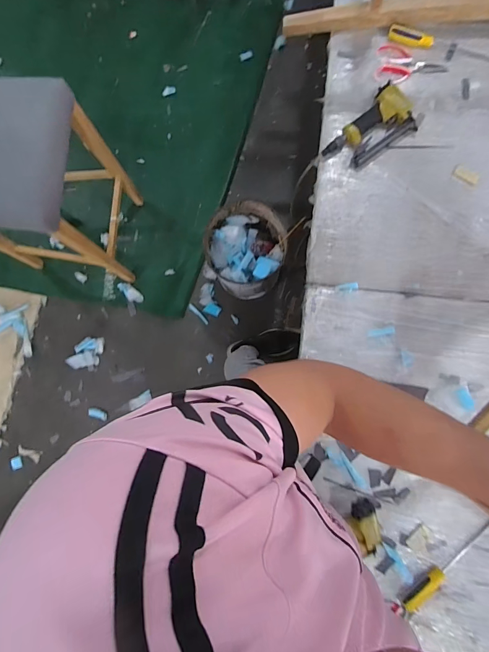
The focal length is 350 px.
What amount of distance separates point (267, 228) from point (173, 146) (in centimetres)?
64.6

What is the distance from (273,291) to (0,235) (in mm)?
1036

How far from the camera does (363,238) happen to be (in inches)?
33.71

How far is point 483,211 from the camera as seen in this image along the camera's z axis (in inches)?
33.48

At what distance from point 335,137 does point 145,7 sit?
145.6 centimetres

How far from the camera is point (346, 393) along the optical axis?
337 millimetres

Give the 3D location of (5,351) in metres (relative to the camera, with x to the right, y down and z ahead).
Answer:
(-1.020, 0.110, 1.479)

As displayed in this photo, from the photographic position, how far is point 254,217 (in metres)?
1.22

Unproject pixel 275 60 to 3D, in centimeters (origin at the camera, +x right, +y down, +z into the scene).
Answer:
(13.9, -120.2, 156.9)

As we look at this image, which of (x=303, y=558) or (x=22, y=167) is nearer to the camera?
(x=303, y=558)

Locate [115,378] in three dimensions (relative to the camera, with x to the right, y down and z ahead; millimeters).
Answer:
(-547, 224, 1467)

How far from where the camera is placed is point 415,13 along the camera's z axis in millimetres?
893

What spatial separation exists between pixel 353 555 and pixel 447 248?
82.7cm

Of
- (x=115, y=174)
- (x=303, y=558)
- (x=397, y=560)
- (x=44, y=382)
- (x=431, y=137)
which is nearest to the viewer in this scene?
(x=303, y=558)

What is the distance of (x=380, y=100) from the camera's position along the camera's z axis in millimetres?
874

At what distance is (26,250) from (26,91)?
2.028ft

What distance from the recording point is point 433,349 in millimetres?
838

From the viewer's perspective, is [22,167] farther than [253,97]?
No

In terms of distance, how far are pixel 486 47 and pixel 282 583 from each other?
1.29m

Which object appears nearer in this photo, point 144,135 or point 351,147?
point 351,147

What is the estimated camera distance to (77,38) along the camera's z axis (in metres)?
1.66

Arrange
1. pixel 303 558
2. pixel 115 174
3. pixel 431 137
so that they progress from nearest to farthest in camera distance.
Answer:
pixel 303 558 → pixel 431 137 → pixel 115 174

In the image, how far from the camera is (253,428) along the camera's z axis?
0.21m
